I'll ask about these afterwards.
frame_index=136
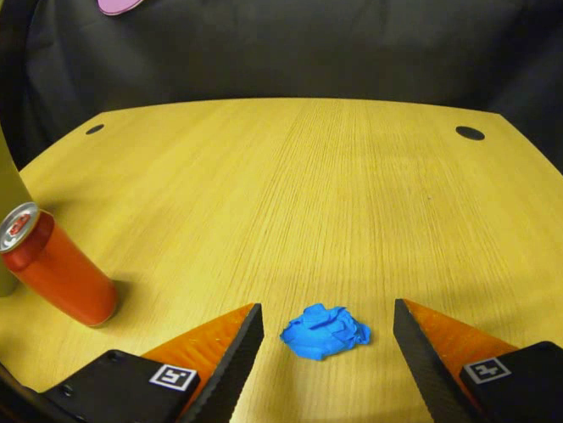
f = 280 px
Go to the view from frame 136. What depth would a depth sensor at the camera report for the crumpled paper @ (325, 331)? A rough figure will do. ~160 mm
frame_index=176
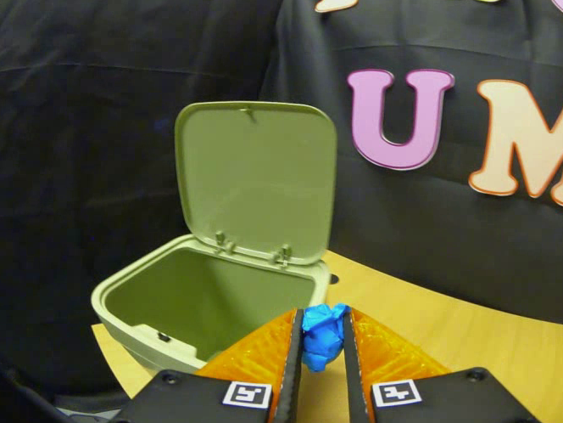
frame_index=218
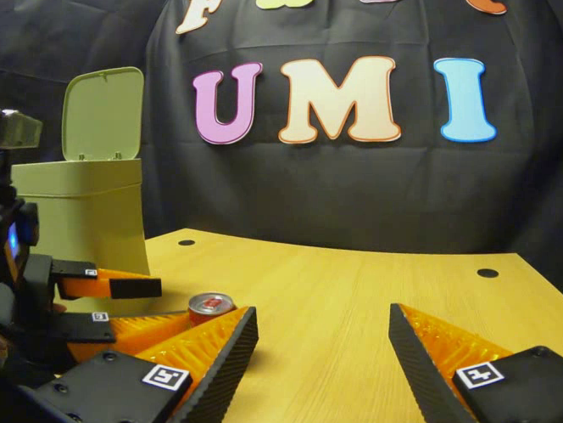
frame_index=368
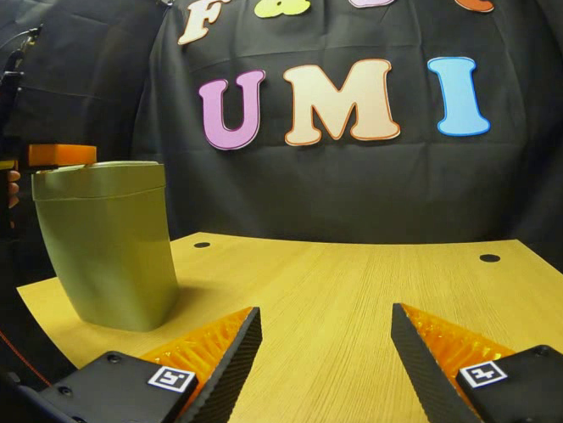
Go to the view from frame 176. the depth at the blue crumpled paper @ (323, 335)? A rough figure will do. ~125 mm
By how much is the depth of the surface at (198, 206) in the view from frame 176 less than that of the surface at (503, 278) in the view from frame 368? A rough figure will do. 112 mm
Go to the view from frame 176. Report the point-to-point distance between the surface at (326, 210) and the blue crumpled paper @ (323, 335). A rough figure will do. ~171 mm
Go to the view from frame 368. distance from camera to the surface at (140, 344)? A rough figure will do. ~327 mm
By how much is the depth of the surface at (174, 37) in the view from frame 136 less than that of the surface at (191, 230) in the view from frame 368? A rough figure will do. 615 mm
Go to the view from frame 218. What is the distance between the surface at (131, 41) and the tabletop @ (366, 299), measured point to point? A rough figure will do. ~1405 mm
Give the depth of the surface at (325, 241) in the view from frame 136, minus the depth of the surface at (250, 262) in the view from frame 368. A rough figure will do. -475 mm
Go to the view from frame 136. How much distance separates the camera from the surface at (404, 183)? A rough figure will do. ~309 mm
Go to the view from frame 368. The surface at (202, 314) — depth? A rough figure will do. ~438 mm
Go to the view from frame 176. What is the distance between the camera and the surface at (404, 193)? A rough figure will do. ~706 mm
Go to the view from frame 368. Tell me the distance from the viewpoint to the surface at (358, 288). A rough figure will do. ~522 mm
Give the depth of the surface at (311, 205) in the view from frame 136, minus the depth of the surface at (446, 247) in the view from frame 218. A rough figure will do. -417 mm
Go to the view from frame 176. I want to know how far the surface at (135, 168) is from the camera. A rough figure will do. ~746 mm
